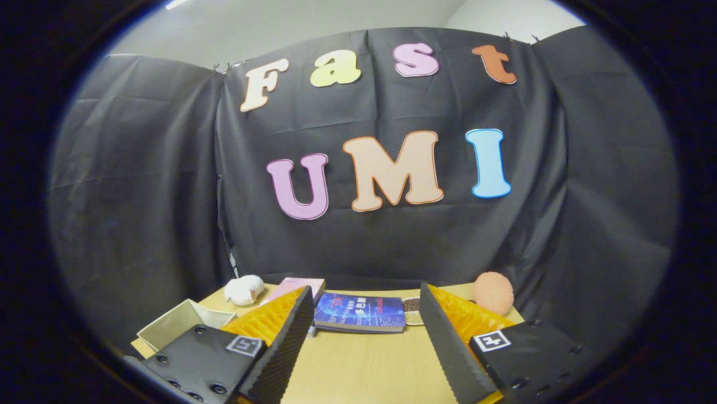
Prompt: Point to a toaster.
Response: I don't see any toaster in this image.

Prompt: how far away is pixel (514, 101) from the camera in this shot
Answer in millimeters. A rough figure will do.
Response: about 699 millimeters

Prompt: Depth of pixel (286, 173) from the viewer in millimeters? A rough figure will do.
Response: about 930 millimeters

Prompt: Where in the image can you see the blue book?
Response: (360, 313)

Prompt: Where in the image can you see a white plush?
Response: (244, 290)

